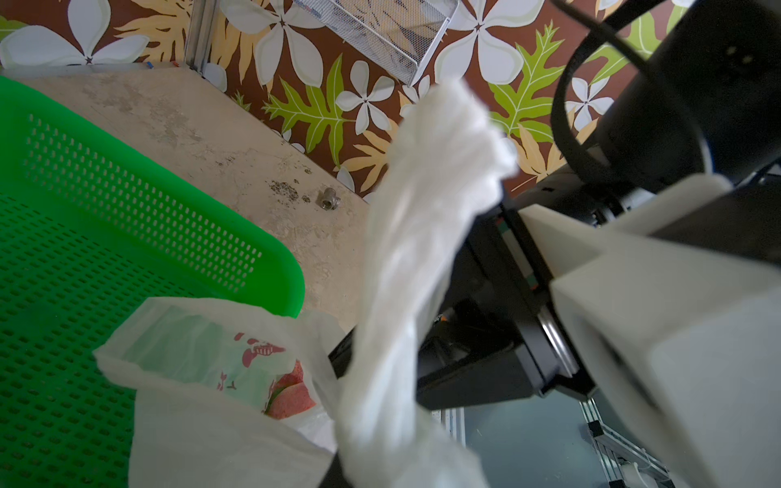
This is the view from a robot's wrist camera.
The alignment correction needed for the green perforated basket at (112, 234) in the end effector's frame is 313 millimeters to the left and 47 millimeters down.
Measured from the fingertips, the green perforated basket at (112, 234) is 384 millimeters away.
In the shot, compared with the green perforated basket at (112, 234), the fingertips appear lower.
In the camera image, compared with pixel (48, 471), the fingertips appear higher.
